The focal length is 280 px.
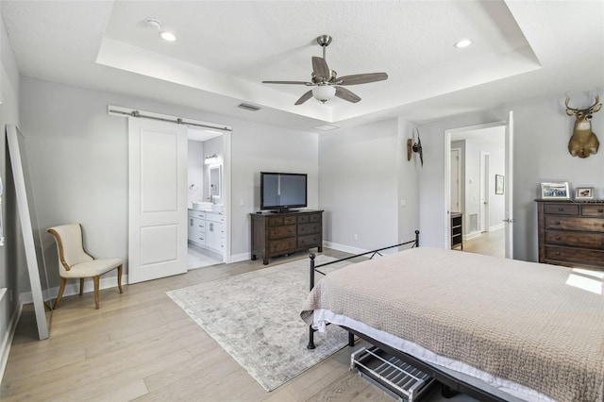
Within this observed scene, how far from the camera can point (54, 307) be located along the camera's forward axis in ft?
9.99

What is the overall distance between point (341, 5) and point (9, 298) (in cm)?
389

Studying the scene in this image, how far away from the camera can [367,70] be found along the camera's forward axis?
11.6ft

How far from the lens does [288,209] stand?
5.58 m

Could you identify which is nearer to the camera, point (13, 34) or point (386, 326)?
point (386, 326)

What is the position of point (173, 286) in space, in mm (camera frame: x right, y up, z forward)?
(-1736, -1151, 3740)

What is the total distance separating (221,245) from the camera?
17.4ft

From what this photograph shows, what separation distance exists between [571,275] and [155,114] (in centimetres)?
487

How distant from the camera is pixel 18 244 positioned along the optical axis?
9.70ft

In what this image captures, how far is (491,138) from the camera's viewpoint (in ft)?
23.6

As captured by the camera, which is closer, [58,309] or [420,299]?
[420,299]

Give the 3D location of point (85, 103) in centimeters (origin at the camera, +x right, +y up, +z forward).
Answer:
(-272, 123, 349)

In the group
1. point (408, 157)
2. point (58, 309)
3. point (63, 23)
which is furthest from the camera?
point (408, 157)

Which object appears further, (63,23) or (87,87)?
(87,87)

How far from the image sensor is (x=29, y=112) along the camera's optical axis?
124 inches

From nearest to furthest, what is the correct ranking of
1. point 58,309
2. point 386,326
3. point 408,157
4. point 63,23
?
point 386,326, point 63,23, point 58,309, point 408,157

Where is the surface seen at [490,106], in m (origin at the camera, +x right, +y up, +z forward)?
(2.81, 1.42, 4.14)

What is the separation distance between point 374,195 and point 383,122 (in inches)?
53.4

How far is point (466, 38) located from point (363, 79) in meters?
1.16

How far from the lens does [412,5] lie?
231 cm

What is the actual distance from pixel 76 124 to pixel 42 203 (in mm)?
1031

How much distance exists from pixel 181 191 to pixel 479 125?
479 cm

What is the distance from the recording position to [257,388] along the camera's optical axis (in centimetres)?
183
